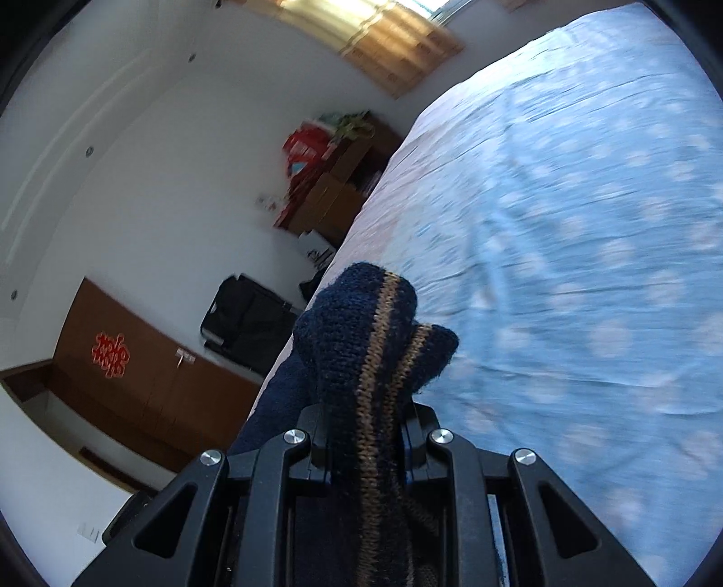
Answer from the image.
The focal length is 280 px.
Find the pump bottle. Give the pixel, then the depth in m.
not in this picture

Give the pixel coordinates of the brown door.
(136, 384)

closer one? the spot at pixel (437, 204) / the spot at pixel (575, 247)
the spot at pixel (575, 247)

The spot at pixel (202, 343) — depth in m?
approx. 1.76 meters

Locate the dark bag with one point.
(249, 316)

